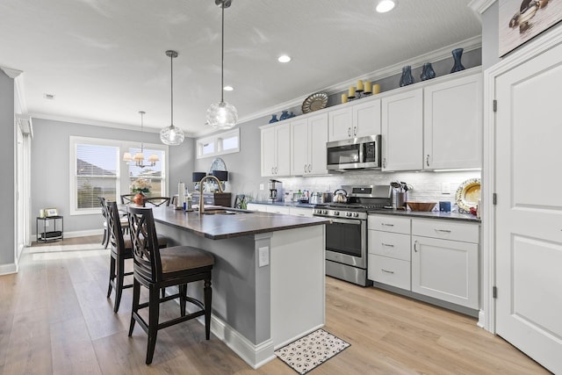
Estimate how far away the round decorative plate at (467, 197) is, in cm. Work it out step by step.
Endpoints: (468, 179), (468, 212)
True span ≈ 34.9 cm
Span in the image = 212 − 179 = 33 px
Focal length ≈ 290 px
Distance from the camera = focal length × true span / span in the image = 290 × 34.9 / 33 = 306.7 cm
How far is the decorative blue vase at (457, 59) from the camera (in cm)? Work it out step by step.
Endpoints: (456, 48), (457, 71)
True span ≈ 24.2 cm
Span in the image = √((457 − 456)² + (71 − 48)²) = 23 px
Distance from the camera = focal length × true span / span in the image = 290 × 24.2 / 23 = 305.1 cm
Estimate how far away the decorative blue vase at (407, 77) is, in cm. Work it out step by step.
Endpoints: (406, 65), (406, 85)
True span ≈ 24.0 cm
Span in the image = 85 − 65 = 20 px
Distance from the camera = focal length × true span / span in the image = 290 × 24.0 / 20 = 348.0 cm
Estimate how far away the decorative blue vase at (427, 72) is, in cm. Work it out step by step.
Endpoints: (427, 62), (427, 80)
True span ≈ 19.9 cm
Span in the image = 80 − 62 = 18 px
Distance from the camera = focal length × true span / span in the image = 290 × 19.9 / 18 = 320.6 cm
